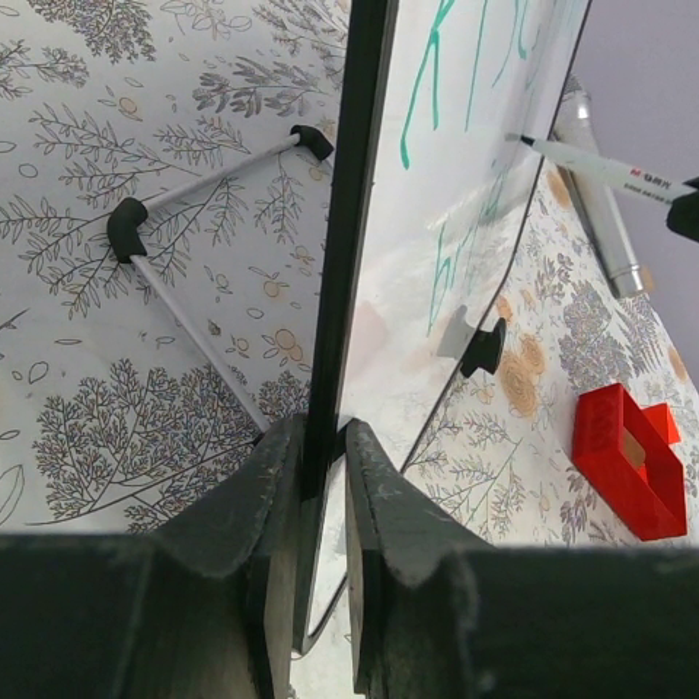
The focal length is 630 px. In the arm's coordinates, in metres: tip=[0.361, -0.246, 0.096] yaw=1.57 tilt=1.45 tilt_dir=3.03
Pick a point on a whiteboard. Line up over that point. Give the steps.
Whiteboard: at (482, 54)
Where the gripper would land: (148, 511)
Error right in the picture ~ -0.011 m, after correcting for the viewing angle (in raw pixels, the point is right of the landing spot)
Error up in the picture ~ 0.064 m
Picture right, in the arm's axes = (cos(yaw), sin(yaw)) = (cos(1.57), sin(1.57)) = (0.001, 1.000)
Picture up, in the arm's axes = (-sin(yaw), cos(yaw)) = (-1.000, 0.001)
Move = error right * picture right + error up * picture up = -0.011 * (0.001, 1.000) + 0.064 * (-1.000, 0.001) = (-0.064, -0.011) m
Goal = tip + move = (0.361, -0.246) + (-0.064, -0.011) = (0.297, -0.257) m
Distance to move = sqrt((-0.064)**2 + (-0.011)**2) = 0.065 m
Lined up already (within 0.02 m)? 0.065 >= 0.02, so no
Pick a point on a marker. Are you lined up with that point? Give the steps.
Marker: at (632, 181)
Where the gripper would land: (148, 511)
Error right in the picture ~ 0.110 m
Error up in the picture ~ 0.118 m
Picture right, in the arm's axes = (cos(yaw), sin(yaw)) = (cos(1.57), sin(1.57)) = (0.001, 1.000)
Picture up, in the arm's axes = (-sin(yaw), cos(yaw)) = (-1.000, 0.001)
Move = error right * picture right + error up * picture up = 0.110 * (0.001, 1.000) + 0.118 * (-1.000, 0.001) = (-0.118, 0.110) m
Goal = tip + move = (0.361, -0.246) + (-0.118, 0.110) = (0.243, -0.136) m
Distance to move = sqrt((-0.118)**2 + 0.110**2) = 0.161 m
Lined up (within 0.02 m)? 0.161 >= 0.02, so no
